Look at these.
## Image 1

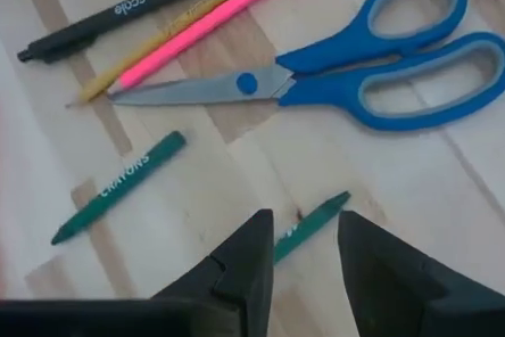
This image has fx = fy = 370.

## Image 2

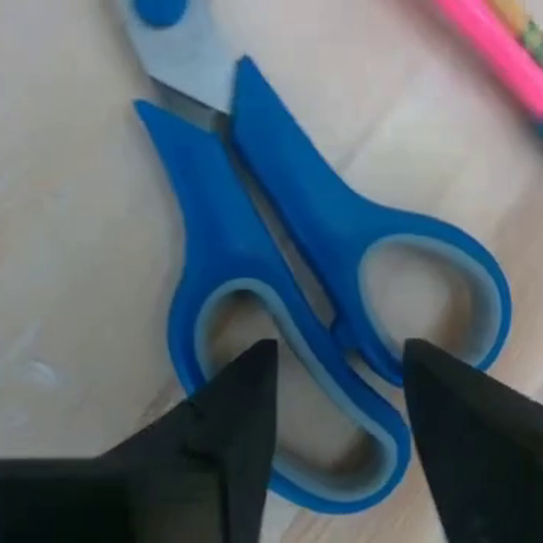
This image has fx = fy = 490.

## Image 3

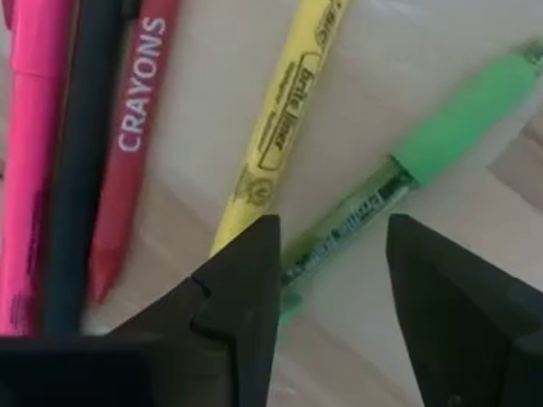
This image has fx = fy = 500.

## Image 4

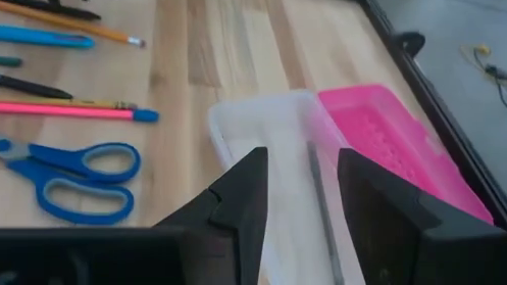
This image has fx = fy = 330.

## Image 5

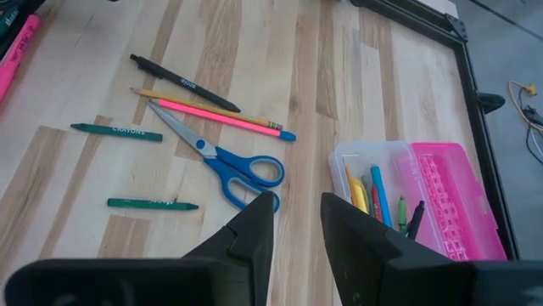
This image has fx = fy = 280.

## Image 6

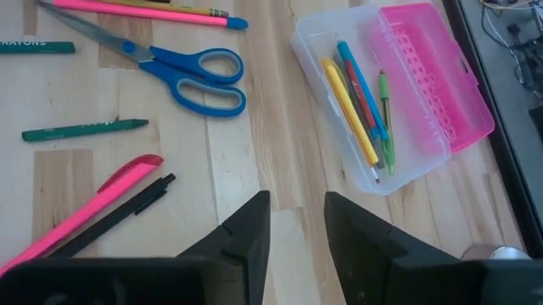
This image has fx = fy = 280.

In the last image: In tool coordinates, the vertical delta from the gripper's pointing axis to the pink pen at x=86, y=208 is 56 millimeters down.
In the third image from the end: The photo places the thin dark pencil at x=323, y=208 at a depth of 333 millimeters.
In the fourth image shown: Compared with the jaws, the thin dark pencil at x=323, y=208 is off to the right.
